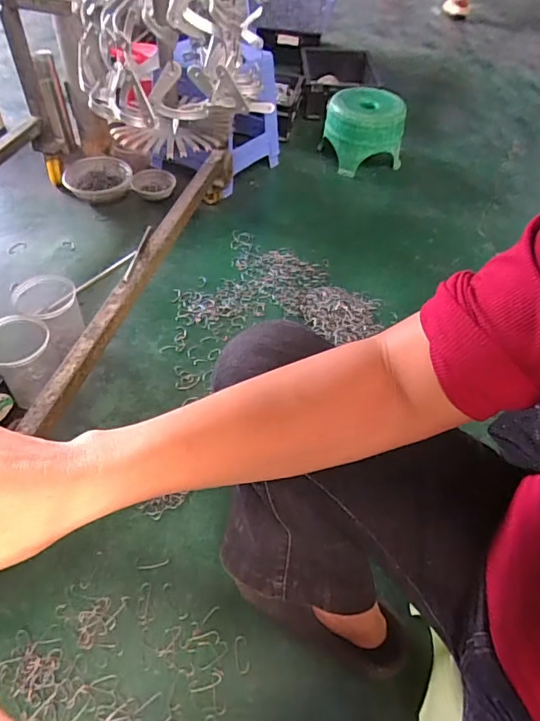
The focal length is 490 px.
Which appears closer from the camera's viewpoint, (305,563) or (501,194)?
(305,563)

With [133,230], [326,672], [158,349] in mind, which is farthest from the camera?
[133,230]

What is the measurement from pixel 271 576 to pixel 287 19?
6.557 feet

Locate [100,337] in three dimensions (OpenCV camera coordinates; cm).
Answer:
(-26.2, -3.5, 75.2)

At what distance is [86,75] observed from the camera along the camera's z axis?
75.4 centimetres

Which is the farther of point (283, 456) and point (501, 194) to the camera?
point (501, 194)

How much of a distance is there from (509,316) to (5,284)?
105.6cm

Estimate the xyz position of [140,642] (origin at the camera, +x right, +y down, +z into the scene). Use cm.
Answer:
(-16.7, 36.4, 62.8)

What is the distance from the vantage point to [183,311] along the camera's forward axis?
1022 mm

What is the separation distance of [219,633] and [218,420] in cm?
48.5

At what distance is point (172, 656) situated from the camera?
0.62 m

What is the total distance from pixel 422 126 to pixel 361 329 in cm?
97.0

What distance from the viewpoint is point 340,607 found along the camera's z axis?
559 millimetres

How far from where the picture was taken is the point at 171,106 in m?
0.69

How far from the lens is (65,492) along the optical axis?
240 millimetres

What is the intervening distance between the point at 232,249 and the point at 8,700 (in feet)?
3.02

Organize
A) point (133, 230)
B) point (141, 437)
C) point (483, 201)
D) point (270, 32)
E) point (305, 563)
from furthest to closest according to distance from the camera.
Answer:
point (270, 32), point (483, 201), point (133, 230), point (305, 563), point (141, 437)

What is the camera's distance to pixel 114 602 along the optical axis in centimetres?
65.4

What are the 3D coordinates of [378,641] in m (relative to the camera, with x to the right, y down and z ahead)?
(0.131, 0.340, 0.587)

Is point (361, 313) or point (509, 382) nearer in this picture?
point (509, 382)

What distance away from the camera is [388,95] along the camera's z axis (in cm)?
141.0

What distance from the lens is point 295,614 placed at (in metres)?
0.62

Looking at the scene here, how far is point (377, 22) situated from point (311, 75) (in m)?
0.95
